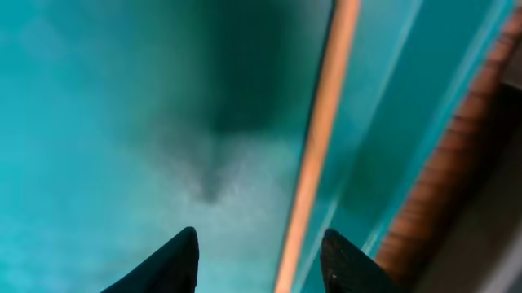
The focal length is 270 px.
in-plane offset from the gripper's centerline to the thin wooden chopstick at (320,155):
Right: 2.3 cm and up: 2.8 cm
